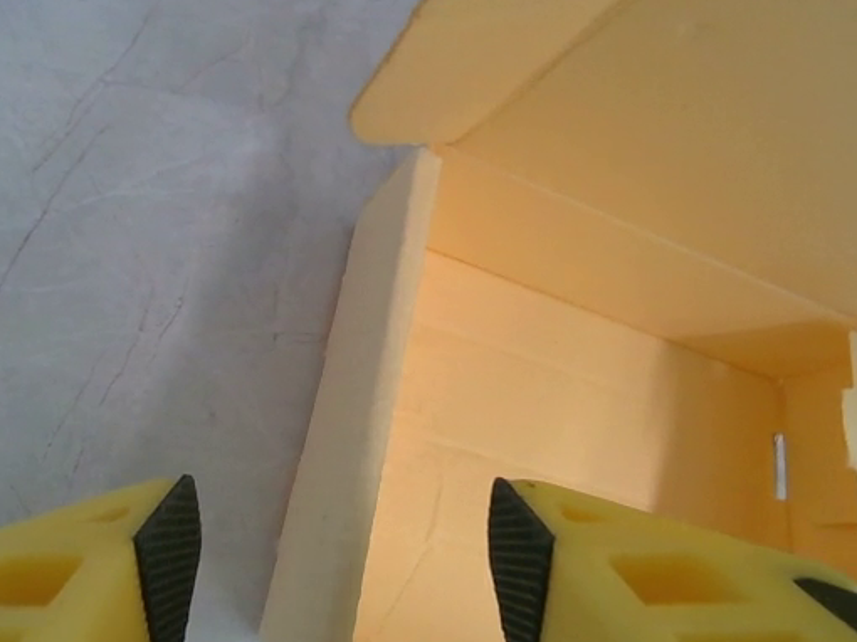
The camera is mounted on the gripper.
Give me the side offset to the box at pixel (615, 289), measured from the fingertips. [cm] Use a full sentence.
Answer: Laterally, the box lies away from the gripper tips by 7.3 cm right.
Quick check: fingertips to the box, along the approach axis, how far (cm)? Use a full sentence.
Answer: The gripper's remaining advance to be level with the box is 8.7 cm.
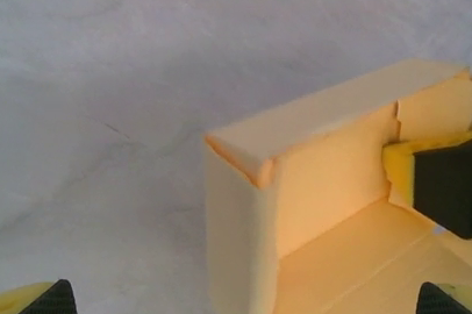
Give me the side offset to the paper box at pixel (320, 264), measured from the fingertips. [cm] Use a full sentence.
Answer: Laterally, the paper box lies away from the gripper tips by 4.4 cm right.
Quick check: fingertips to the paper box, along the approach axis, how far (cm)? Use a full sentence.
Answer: The gripper's remaining advance to be level with the paper box is 13.2 cm.
